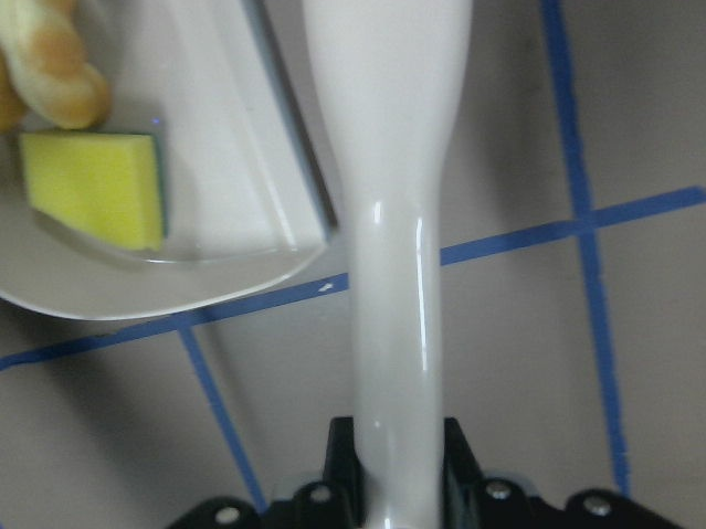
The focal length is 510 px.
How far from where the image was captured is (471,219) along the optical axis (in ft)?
0.884

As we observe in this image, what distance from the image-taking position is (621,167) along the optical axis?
0.817ft

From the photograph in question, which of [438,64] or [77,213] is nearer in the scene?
[438,64]

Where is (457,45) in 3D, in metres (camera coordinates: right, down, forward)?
(0.025, -0.051, 0.120)

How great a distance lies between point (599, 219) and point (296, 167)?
15.8cm

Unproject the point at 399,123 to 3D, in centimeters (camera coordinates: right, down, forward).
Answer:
(1.0, -3.2, 11.6)

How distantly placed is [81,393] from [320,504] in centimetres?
30.6

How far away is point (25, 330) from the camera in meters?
0.342

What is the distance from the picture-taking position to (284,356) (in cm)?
31.8

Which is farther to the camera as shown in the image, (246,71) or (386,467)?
(246,71)

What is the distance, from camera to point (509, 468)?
32.2 centimetres

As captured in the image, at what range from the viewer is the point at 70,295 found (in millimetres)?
276

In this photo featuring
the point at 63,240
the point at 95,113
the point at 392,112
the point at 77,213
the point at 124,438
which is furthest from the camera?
the point at 124,438

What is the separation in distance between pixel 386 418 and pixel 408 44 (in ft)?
0.284

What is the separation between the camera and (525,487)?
4.59 inches

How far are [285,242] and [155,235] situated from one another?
70mm

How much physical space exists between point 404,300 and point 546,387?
0.212 m

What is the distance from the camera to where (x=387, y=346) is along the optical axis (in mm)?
123

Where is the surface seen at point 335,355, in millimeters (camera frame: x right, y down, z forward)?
(-11, 55, 313)

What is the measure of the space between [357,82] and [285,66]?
0.158 meters

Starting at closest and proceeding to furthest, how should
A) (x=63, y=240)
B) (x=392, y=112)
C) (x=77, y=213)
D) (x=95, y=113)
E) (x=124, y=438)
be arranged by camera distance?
(x=392, y=112) → (x=95, y=113) → (x=77, y=213) → (x=63, y=240) → (x=124, y=438)

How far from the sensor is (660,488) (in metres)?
0.311

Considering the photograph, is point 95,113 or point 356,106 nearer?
point 356,106
